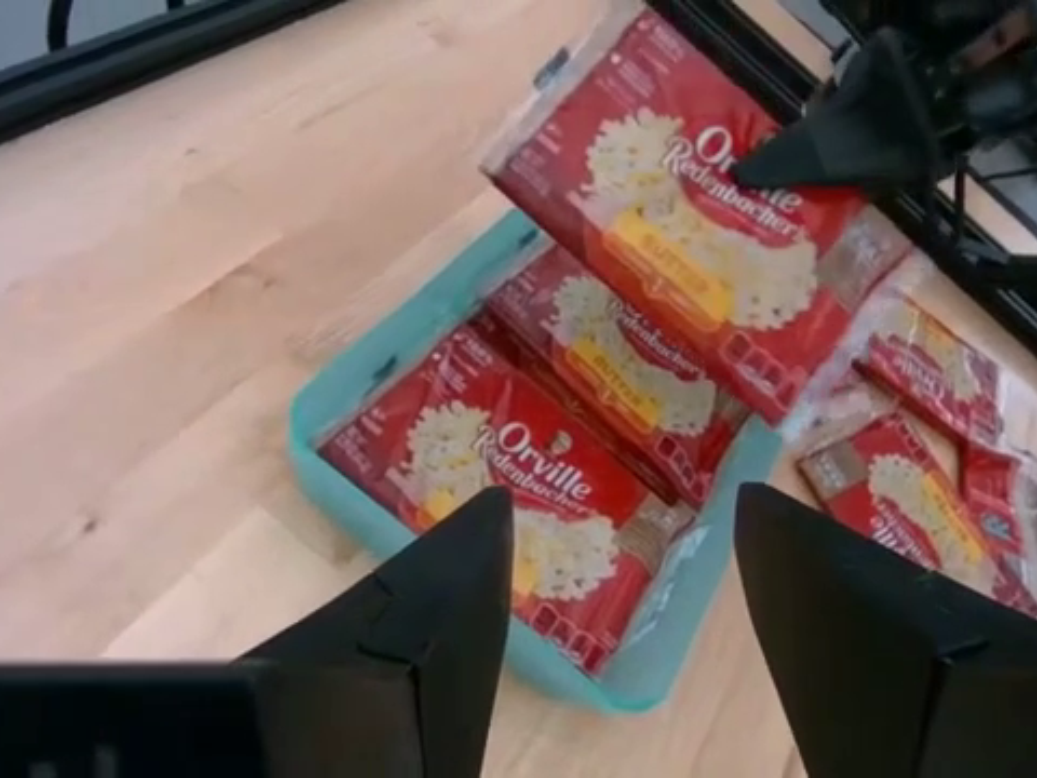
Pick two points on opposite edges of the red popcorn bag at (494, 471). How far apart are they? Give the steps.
Real size: about 14.8 cm
Endpoints: (390, 386), (642, 593)
Size in the image = sqrt((642 - 390)^2 + (593 - 386)^2) = 326 px
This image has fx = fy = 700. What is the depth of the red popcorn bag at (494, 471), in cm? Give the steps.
Depth = focal length * real size / size in the image = 700 * 14.8 / 326 = 31.8 cm
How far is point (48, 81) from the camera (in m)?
0.327
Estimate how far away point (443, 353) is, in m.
0.335
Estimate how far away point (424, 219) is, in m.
0.407
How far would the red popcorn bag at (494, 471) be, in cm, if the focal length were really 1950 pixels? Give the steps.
Depth = focal length * real size / size in the image = 1950 * 14.8 / 326 = 88.5 cm
